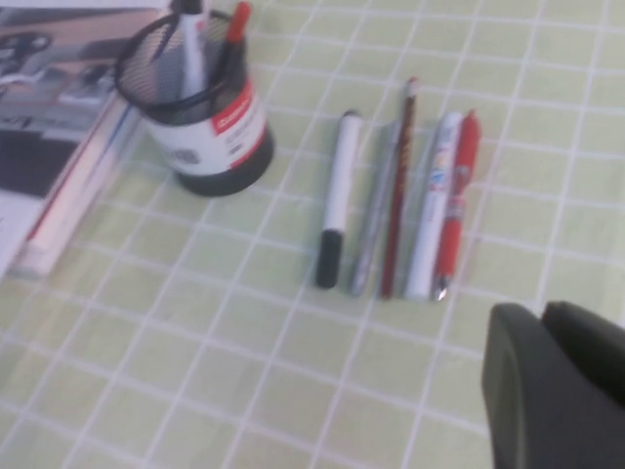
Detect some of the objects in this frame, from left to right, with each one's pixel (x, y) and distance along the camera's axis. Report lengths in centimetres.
1. book: [57, 85], 45.1 cm
2. white marker: [192, 19], 36.9 cm
3. black mesh pen holder: [218, 141], 40.3 cm
4. red marker: [235, 31], 37.1 cm
5. white marker: [346, 150], 43.4 cm
6. silver pen: [361, 268], 38.7 cm
7. dark red pencil: [409, 107], 45.4 cm
8. white marker: [419, 284], 37.0 cm
9. red pen: [470, 137], 41.8 cm

